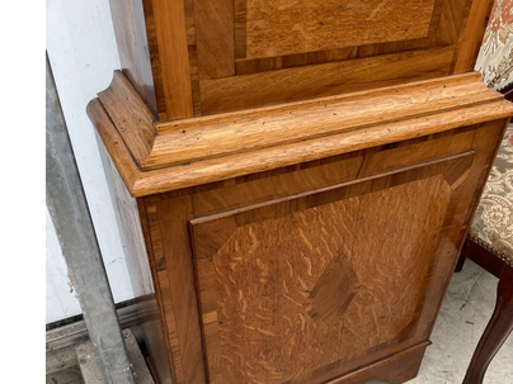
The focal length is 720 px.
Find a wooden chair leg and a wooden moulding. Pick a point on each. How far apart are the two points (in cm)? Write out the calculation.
Wooden chair leg: pixel (492, 339), depth ≈ 127.2 cm
Wooden moulding: pixel (278, 128), depth ≈ 89.4 cm
Gap across the image ≈ 47.3 cm
Depth gap = 127.2 − 89.4 = 37.8 cm
Total distance = √(gap across the image² + depth gap²) = √(47.3² + 37.8²) = 60.5 cm
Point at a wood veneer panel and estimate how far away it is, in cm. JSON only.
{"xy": [318, 281], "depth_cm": 108.0}
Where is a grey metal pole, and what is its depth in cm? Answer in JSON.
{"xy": [81, 247], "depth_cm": 114.3}
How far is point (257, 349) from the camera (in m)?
1.112
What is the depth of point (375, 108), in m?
0.945
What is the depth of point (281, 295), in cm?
106.0
